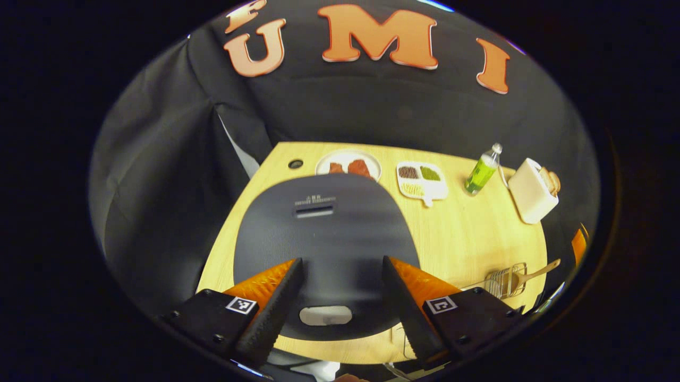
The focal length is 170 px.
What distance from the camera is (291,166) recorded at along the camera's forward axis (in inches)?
22.92

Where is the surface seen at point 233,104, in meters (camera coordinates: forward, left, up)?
(0.651, 0.564, 0.534)

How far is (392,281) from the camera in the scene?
0.361 feet

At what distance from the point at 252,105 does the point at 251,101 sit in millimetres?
34

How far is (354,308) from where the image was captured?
0.408 feet

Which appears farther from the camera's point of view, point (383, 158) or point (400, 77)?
point (383, 158)

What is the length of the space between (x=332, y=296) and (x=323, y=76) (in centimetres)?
66.3

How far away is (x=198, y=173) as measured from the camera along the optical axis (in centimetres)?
62.5

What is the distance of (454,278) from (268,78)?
0.962m

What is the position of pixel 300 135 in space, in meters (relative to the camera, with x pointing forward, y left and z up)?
(0.734, 0.181, 0.303)

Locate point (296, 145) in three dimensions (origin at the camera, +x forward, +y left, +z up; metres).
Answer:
(0.681, 0.184, 0.229)

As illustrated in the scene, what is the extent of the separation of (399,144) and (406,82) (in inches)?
11.11

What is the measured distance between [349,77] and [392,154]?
354mm

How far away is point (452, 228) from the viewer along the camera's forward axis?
0.362 metres

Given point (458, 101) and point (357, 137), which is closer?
point (458, 101)

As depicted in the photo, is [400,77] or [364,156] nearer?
[400,77]

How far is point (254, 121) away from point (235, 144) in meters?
0.221

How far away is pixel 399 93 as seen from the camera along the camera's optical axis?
428 mm

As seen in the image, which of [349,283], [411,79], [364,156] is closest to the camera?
[349,283]

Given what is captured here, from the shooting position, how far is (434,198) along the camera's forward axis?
0.426 metres

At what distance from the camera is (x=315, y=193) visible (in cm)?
22.9

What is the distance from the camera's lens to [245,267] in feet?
0.499

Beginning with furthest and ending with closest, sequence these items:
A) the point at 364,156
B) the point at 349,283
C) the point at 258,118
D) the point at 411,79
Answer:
1. the point at 258,118
2. the point at 364,156
3. the point at 411,79
4. the point at 349,283
